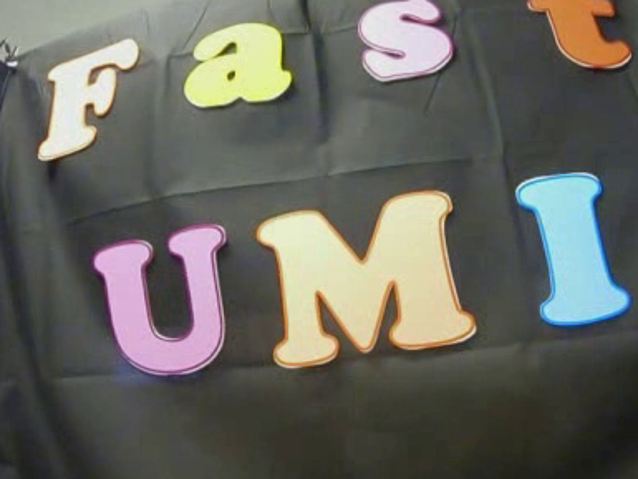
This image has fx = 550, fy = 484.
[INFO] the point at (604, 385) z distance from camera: 800 millimeters
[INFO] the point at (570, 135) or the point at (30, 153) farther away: The point at (30, 153)
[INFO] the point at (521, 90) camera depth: 989 millimeters
